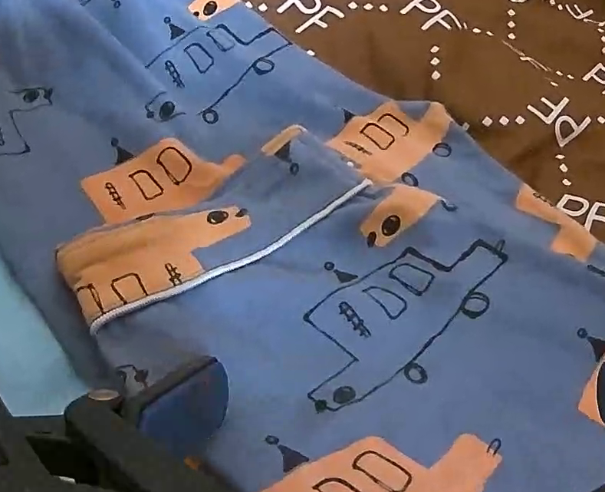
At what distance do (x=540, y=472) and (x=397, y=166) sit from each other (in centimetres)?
15.2

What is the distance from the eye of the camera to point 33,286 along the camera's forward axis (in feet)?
0.635

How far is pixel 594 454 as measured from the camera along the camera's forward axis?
16.1 cm

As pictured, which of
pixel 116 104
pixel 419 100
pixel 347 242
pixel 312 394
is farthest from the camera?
pixel 419 100

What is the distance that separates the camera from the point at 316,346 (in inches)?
7.54

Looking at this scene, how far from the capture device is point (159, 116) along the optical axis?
26.1 centimetres

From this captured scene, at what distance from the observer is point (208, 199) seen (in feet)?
0.771

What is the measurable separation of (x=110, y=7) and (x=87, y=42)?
0.024 m

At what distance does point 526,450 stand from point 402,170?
5.56 inches

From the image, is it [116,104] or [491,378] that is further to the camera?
[116,104]

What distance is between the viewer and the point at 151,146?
0.249 meters

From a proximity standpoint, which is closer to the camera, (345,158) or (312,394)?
(312,394)

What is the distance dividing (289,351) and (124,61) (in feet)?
0.537

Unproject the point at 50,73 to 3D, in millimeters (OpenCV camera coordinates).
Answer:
(-124, -80, 249)

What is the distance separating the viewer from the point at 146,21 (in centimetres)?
27.2

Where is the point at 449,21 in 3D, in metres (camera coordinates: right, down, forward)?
(0.083, -0.133, 0.312)

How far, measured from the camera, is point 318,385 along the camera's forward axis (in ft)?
0.593
